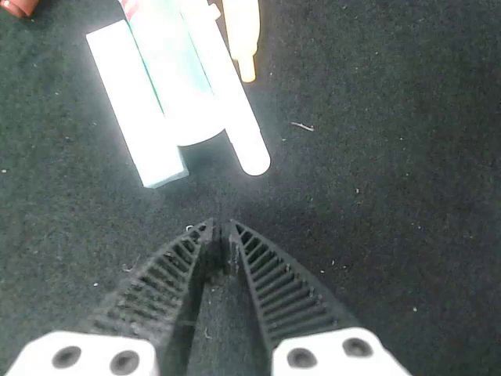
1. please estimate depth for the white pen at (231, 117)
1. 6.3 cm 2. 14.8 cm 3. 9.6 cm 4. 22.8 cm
2
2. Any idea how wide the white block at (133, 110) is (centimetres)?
1.8 cm.
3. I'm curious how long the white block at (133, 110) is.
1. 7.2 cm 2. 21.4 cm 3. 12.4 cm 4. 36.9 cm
1
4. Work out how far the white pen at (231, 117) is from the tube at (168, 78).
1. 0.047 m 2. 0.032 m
2
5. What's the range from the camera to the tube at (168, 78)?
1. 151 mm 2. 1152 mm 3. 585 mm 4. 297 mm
1
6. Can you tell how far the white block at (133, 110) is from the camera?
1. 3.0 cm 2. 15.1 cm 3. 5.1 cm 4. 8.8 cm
2
